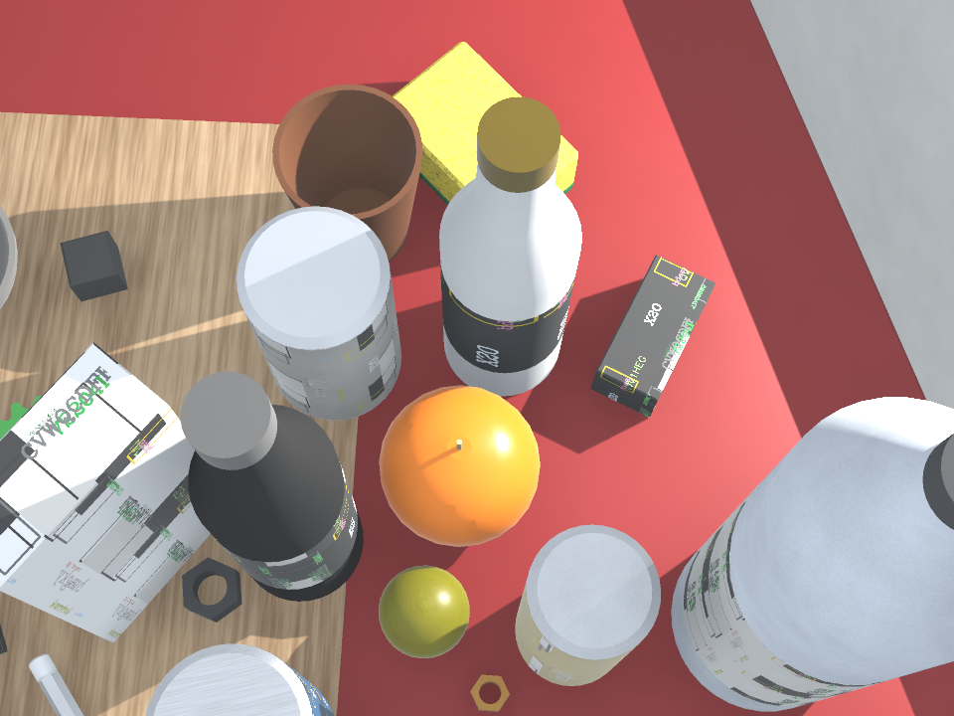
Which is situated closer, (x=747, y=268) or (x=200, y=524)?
(x=200, y=524)

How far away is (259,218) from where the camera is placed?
73.4 centimetres

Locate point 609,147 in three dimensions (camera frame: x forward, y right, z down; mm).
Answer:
(749, 72, -113)

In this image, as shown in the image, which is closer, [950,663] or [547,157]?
[547,157]

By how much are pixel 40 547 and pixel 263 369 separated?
21.7 centimetres

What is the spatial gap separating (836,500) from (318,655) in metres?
0.32

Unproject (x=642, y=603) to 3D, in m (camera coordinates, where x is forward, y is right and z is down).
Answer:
(0.541, 0.064, 0.095)

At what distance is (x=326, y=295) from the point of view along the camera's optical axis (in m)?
0.59

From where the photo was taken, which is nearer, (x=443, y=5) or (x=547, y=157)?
(x=547, y=157)

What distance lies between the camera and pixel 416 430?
0.63 meters

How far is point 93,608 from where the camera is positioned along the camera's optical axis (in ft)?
1.99

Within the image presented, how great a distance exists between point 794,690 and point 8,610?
14.61 inches

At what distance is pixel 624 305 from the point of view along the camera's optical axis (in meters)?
0.72

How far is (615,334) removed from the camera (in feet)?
2.24

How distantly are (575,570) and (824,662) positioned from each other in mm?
106

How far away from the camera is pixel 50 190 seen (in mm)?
738

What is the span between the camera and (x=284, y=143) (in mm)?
654
